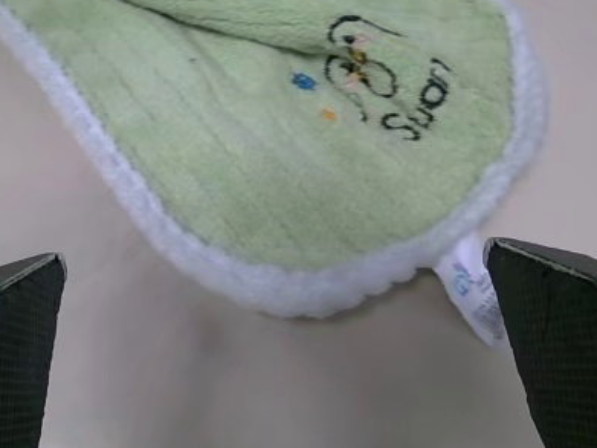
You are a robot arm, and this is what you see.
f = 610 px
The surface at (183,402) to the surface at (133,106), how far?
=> 10.1 centimetres
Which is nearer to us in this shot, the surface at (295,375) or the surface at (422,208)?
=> the surface at (295,375)
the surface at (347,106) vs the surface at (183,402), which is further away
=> the surface at (347,106)
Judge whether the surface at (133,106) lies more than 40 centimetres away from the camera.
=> no
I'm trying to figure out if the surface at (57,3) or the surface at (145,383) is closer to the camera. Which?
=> the surface at (145,383)
